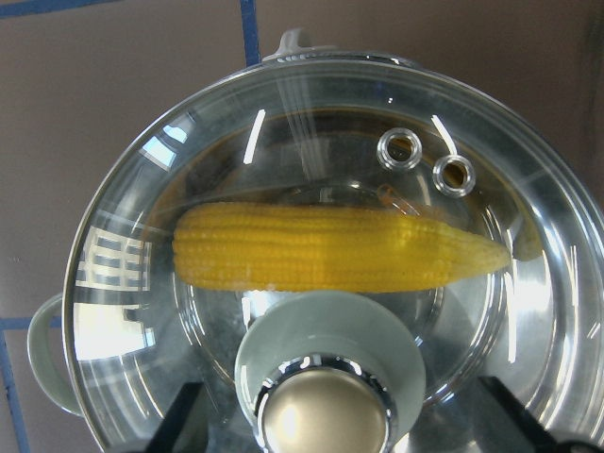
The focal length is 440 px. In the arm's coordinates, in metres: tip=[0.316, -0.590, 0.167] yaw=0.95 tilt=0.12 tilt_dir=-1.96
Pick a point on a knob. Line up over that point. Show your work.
Knob: pixel (326, 415)
Spot straight below the gripper: (337, 387)
Error right in the image ~ -0.002 m
Error up in the image ~ 0.007 m (measured in the arm's xy plane; from this camera angle, the point appears below the landing spot)
Image right, in the arm's axes = (cos(yaw), sin(yaw)) = (cos(0.95), sin(0.95)) = (0.582, 0.813)
Image up, in the arm's axes = (-sin(yaw), cos(yaw)) = (-0.813, 0.582)
Move = error right * image right + error up * image up = -0.002 * (0.582, 0.813) + 0.007 * (-0.813, 0.582) = (-0.007, 0.002) m
Target = tip + move = (0.316, -0.590) + (-0.007, 0.002) = (0.309, -0.588) m
Length of the move = sqrt((-0.007)**2 + 0.002**2) = 0.007 m
Already lined up (within 0.02 m)? 0.007 < 0.02, so yes
